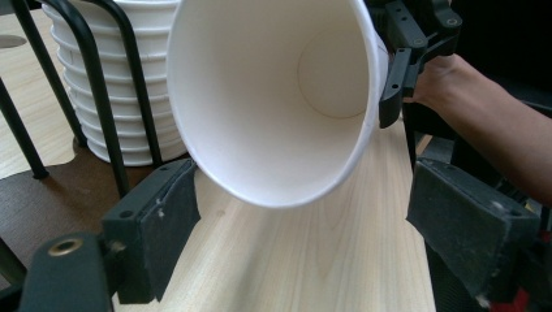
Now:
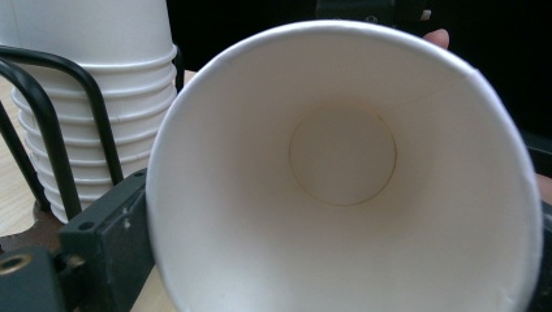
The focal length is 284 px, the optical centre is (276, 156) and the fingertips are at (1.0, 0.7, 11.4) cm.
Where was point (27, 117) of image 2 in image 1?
[67, 54]
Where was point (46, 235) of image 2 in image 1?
[85, 167]
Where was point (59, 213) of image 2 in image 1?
[96, 149]
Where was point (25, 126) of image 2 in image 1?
[64, 63]
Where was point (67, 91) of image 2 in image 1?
[103, 27]
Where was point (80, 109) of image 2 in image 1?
[114, 46]
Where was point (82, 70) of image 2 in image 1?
[115, 5]
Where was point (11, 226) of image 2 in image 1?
[54, 159]
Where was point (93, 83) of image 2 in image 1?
[125, 18]
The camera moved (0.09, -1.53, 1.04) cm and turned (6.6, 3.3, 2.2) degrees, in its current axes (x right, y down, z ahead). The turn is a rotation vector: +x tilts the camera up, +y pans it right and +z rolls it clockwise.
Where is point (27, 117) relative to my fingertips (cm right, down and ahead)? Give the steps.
Same point in image 1: (67, 54)
Lens distortion: small
Without the rotation = (67, 54) rotated by (-6.6, -3.3, -2.2) degrees = (45, 94)
Parallax in y = 94 - 117 = -23 px
Pixels from centre = 94 - 156 = -62 px
Depth = (focal length * move down - pixels from centre * move ahead) / parallax = (284 * (-1.53) - (-62) * 1.04) / (-23) = (-434.52 - (-64.48)) / (-23) = -370.04 / (-23) = 16.1 cm
Right of the camera: about -14.3 cm
Down from the camera: about -2.2 cm
From the fingertips = (right, down, depth) - fingertips = (-14.3, -2.2, 16.1) - (1.0, 0.7, 11.4) = (-15.3, -2.9, 4.7) cm
Would closing now pinch that exact spot? no
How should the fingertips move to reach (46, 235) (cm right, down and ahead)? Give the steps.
Same point in image 1: (85, 167)
Lens distortion: small
Without the rotation = (85, 167) rotated by (-6.6, -3.3, -2.2) degrees = (59, 209)
Parallax in y = 209 - 235 = -26 px
Pixels from centre = 209 - 156 = 53 px
Depth = (focal length * move down - pixels from centre * move ahead) / parallax = (284 * (-1.53) - 53 * 1.04) / (-26) = (-434.52 - 55.12) / (-26) = -489.64 / (-26) = 18.8 cm
Right of the camera: about -15.5 cm
Down from the camera: about 5.3 cm
From the fingertips = (right, down, depth) - fingertips = (-15.5, 5.3, 18.8) - (1.0, 0.7, 11.4) = (-16.5, 4.6, 7.4) cm
Would closing now pinch that exact spot? no
